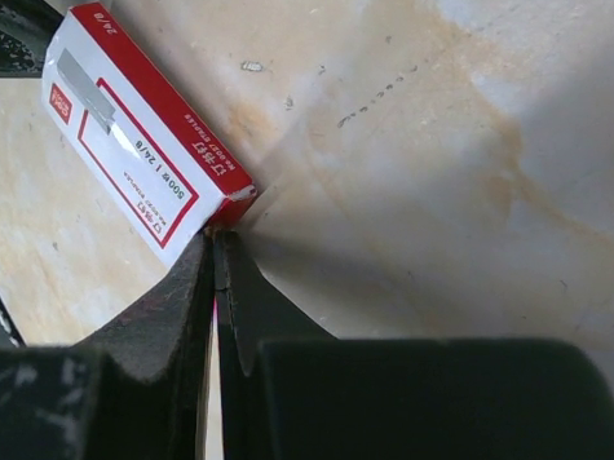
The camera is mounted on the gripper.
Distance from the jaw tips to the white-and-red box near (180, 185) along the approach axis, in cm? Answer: Around 0.6 cm forward.
